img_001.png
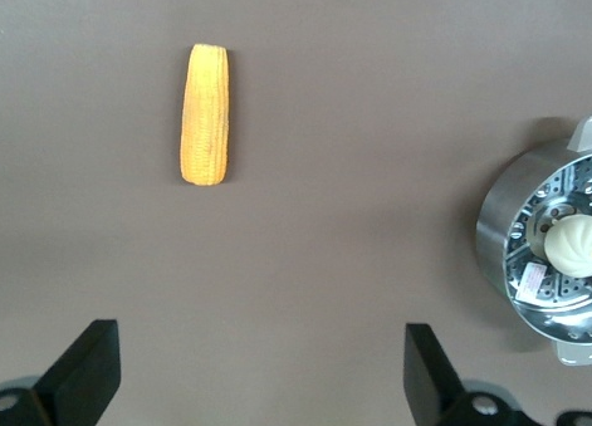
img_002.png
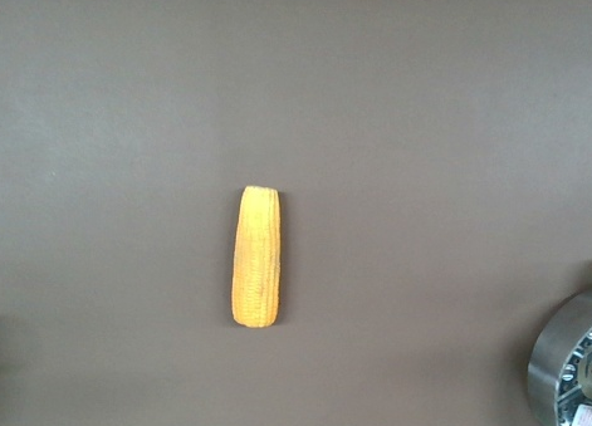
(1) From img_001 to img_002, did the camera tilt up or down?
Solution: Up
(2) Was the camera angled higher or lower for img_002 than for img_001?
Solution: Higher
